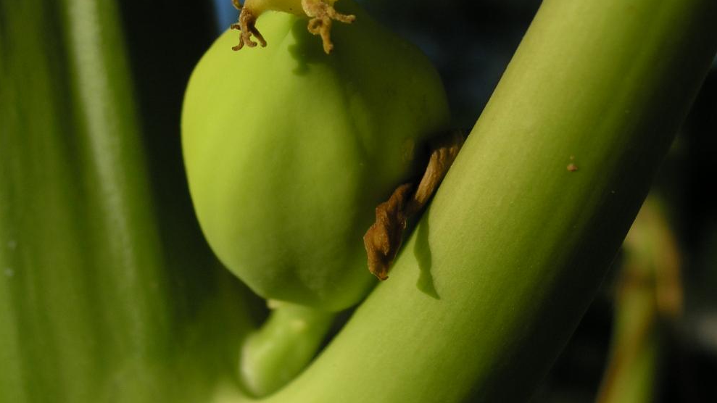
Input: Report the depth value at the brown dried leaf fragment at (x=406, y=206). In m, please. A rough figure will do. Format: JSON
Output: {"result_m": 0.19}
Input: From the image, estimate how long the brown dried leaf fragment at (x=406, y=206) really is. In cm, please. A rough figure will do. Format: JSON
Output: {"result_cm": 2}
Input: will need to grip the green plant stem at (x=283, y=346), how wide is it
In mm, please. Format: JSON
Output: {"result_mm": 9}
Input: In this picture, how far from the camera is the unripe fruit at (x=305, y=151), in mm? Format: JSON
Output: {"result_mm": 187}
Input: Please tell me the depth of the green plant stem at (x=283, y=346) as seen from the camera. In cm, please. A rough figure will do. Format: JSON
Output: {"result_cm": 21}
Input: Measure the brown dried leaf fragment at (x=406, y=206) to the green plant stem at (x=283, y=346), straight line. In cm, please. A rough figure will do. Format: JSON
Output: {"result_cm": 4}
